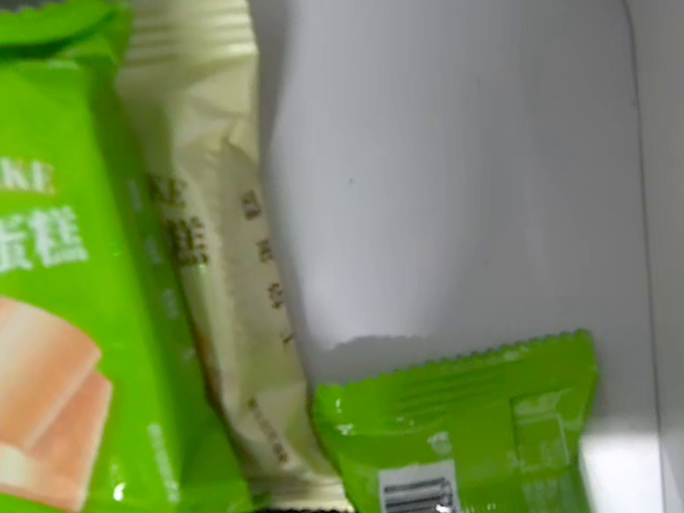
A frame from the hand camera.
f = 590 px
### As seen in the photo, which lies farther from the camera: point <483, 268> or point <91, 140>?
point <483, 268>

### What is the depth value of point <467, 29> (metres)? Number only.
0.10

### Checking: how far is point <280, 388> from my camera right now (metres)? Number only.
0.11

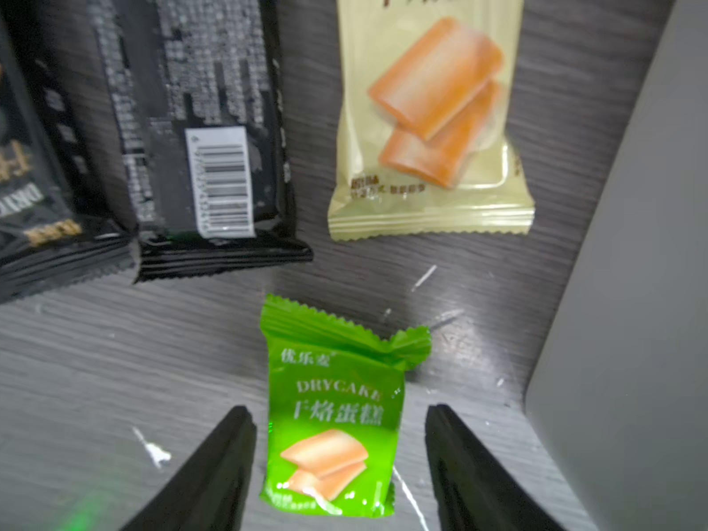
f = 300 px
### As seen in the photo, which lies farther from the camera: point <84, 495> or point <559, 134>?
point <84, 495>

### What is the depth value of point <407, 436> (metres)? Number only.
0.12

### Checking: how far is point <360, 472> from my camera right now (metres)? Number only.
0.09

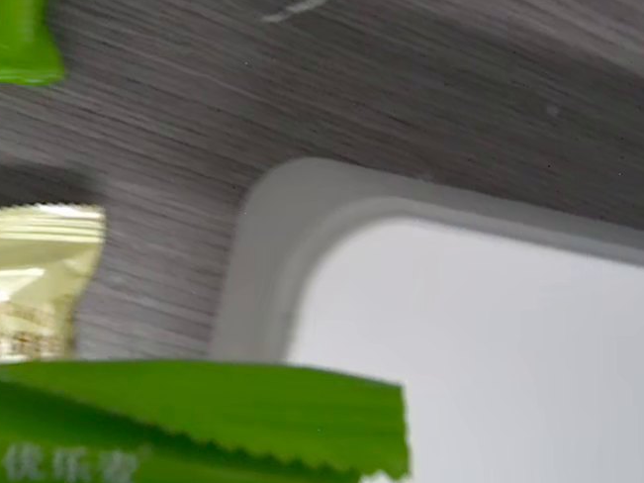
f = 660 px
### What is the depth value of point <430, 126> (metres)? Number only.
0.21

### Checking: how far is point <470, 23> from my camera right now (metres)? Number only.
0.20

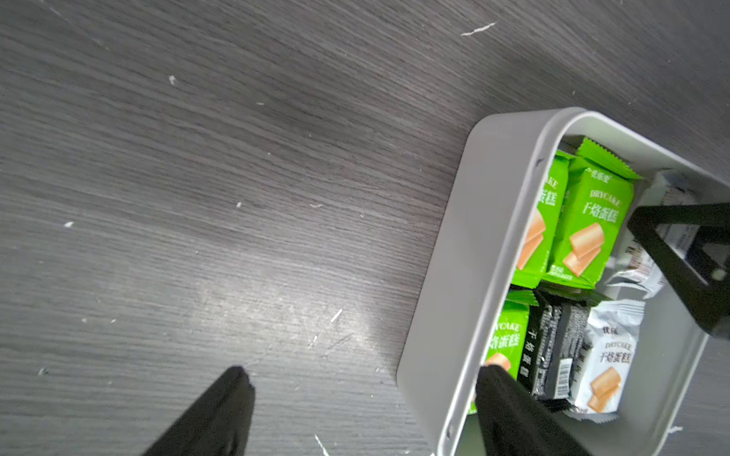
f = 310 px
### What is the depth value of point <695, 38> (metres)? Number only.
0.23

### Checking: how far is point <701, 186> from my camera right now (metres)? Number only.
0.19

